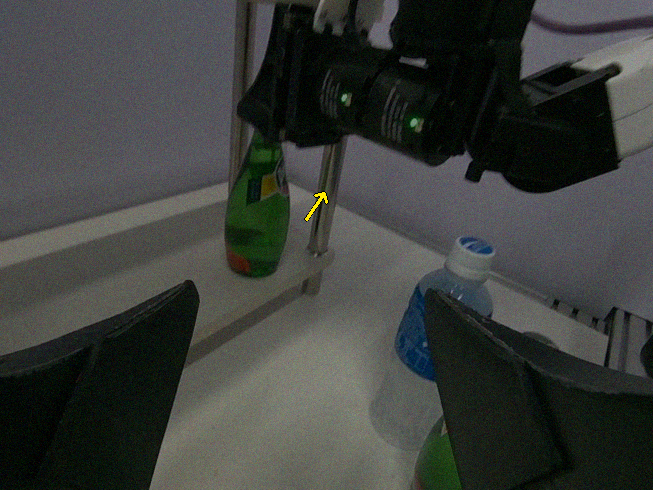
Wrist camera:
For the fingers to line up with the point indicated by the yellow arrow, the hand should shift 0.1 inches to the right.
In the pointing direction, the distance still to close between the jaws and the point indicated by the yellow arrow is 10.4 inches.
